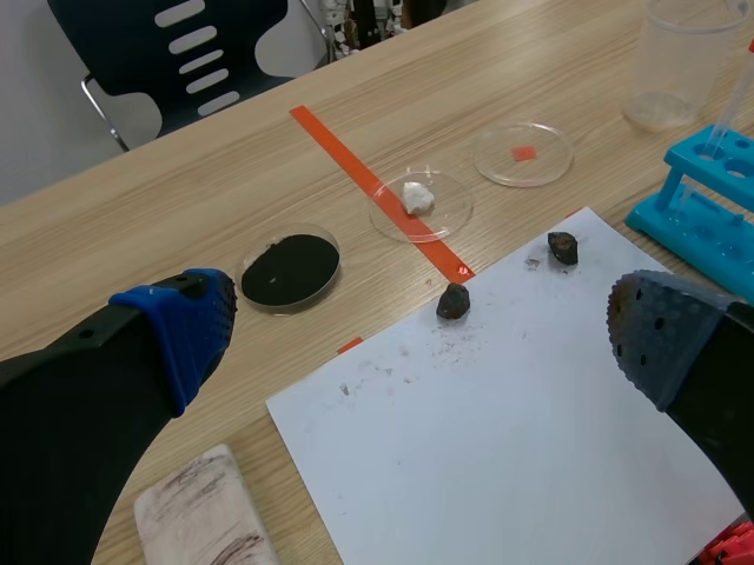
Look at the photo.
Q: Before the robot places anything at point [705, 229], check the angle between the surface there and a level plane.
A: about 7°
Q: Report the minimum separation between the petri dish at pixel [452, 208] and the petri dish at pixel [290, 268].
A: about 39 mm
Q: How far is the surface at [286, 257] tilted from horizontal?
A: about 1°
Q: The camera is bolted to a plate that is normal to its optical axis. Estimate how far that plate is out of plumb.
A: about 51°
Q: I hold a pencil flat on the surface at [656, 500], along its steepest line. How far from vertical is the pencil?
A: about 89°
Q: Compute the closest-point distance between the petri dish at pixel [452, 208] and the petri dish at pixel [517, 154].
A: about 26 mm
